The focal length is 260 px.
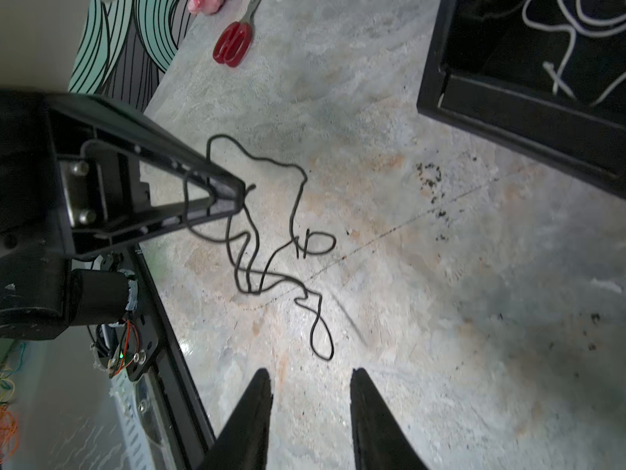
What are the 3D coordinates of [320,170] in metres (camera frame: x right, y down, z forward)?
(0.007, -0.056, 0.242)

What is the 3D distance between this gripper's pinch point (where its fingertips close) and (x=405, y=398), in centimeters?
11.3

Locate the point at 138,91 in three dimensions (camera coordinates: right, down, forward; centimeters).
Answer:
(-32.7, -25.1, 48.5)

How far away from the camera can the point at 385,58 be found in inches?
9.05

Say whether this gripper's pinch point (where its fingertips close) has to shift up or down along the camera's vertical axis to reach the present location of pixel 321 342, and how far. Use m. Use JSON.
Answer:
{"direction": "down", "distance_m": 0.030}

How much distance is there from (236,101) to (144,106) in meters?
0.30

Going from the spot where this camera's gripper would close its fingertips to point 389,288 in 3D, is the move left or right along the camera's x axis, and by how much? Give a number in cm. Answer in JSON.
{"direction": "right", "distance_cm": 5.8}

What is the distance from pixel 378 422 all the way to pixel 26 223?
155 mm

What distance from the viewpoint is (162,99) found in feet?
1.42

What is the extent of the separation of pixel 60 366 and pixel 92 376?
4.91 inches

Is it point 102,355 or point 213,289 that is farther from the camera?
point 102,355

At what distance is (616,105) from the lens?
145 millimetres

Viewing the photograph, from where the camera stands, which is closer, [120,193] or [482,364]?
[120,193]

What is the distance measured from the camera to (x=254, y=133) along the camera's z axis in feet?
0.98

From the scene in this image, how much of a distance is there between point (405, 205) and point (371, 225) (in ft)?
0.09

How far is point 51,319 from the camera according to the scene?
0.861 ft

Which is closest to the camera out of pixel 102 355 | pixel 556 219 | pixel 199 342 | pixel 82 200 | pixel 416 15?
pixel 82 200

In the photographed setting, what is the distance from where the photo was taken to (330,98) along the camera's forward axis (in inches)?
9.93

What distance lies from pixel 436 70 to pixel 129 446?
447 millimetres

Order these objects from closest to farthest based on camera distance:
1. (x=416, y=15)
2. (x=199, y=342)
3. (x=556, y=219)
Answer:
(x=556, y=219), (x=416, y=15), (x=199, y=342)

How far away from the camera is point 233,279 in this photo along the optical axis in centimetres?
27.2

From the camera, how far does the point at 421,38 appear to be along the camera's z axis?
0.707ft

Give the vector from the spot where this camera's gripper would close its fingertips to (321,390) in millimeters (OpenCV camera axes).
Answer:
(9, 62, 108)

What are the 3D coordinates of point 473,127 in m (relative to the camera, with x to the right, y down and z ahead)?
(0.094, -0.059, 0.156)

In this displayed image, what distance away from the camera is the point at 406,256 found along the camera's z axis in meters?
0.19

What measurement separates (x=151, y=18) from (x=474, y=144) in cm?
54.5

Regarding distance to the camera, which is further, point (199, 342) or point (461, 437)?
point (199, 342)
